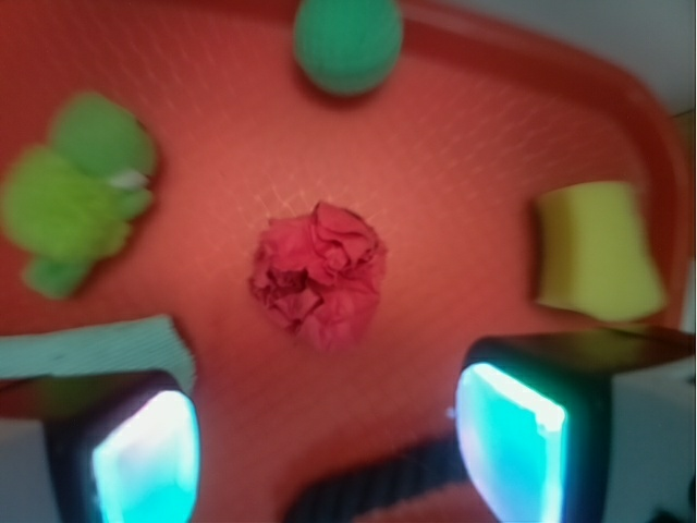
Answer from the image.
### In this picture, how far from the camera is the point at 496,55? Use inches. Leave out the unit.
5.9

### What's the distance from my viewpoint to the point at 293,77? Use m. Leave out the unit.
0.149

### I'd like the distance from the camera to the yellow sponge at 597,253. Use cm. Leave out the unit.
12.6

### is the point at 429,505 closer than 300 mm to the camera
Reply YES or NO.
YES.

